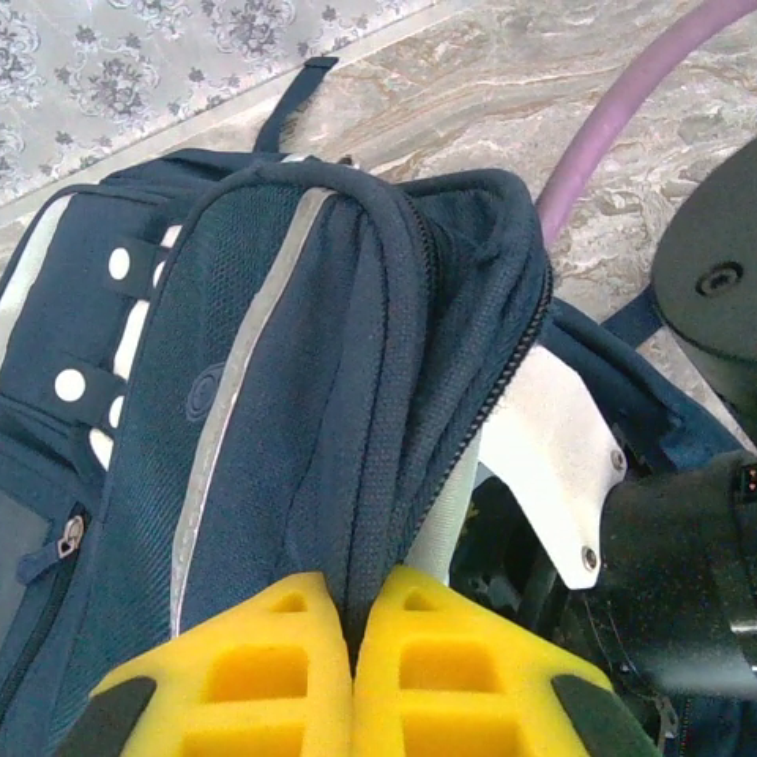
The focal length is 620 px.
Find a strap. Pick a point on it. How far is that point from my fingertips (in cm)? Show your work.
Where the fingertips would meet: pixel (342, 607), depth: about 9.3 cm
Strap: pixel (636, 322), depth: about 36.7 cm
Forward = object depth - fingertip depth = 36.7 - 9.3 = 27.4 cm
Right of the fingertips: about 18.1 cm
Down from the fingertips: about -6.8 cm
Distance = sqrt(forward^2 + right^2 + down^2) = sqrt(27.4^2 + 18.1^2 + (-6.8)^2) = 33.5 cm
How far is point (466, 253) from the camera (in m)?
0.106
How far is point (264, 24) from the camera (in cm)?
48.9
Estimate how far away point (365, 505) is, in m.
0.086
